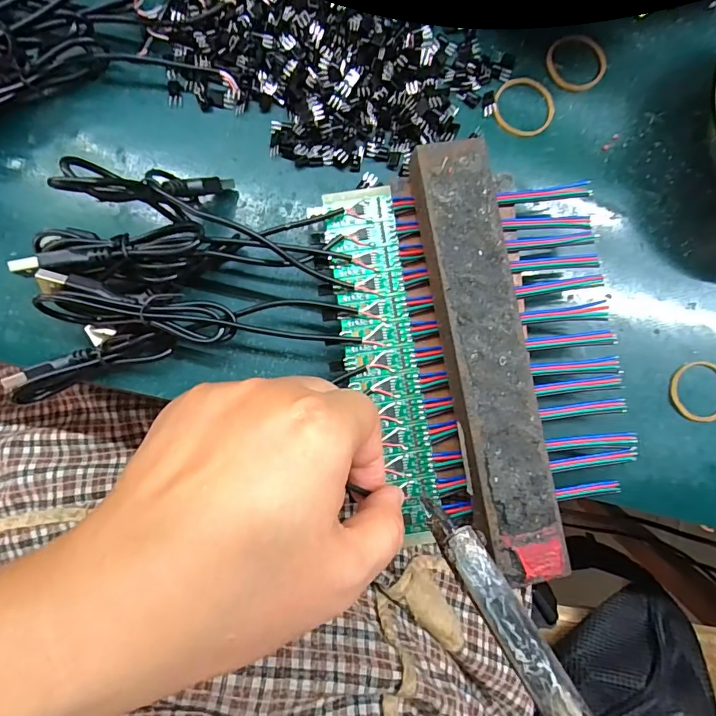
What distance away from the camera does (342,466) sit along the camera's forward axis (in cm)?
14.5

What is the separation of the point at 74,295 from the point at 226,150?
0.10m

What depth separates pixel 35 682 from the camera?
110mm

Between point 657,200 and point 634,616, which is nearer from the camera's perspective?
point 657,200

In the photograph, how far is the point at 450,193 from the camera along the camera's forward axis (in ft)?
0.66

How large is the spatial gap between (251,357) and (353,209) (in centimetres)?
8.6

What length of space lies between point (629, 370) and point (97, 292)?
0.838 feet

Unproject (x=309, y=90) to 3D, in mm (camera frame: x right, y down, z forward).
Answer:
(-25, -134, 231)

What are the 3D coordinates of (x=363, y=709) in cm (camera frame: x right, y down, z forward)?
(0.3, 17.8, 23.2)

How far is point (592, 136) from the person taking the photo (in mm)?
247

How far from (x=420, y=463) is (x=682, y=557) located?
622mm

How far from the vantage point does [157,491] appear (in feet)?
0.45

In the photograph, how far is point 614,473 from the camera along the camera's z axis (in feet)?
0.76

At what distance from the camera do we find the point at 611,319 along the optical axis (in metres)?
0.24

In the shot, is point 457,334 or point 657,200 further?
point 657,200

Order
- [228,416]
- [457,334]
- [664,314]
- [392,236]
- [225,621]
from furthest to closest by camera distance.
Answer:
[664,314] → [392,236] → [457,334] → [228,416] → [225,621]

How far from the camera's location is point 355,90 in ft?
0.75

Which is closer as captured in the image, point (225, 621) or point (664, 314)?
point (225, 621)

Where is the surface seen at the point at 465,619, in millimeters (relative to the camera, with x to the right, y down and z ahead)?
(72, 174, 306)

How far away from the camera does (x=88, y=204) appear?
0.22 meters

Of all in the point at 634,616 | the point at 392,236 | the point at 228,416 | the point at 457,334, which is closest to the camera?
the point at 228,416

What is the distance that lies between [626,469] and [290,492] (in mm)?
186

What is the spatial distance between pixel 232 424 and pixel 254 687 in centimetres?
14.9
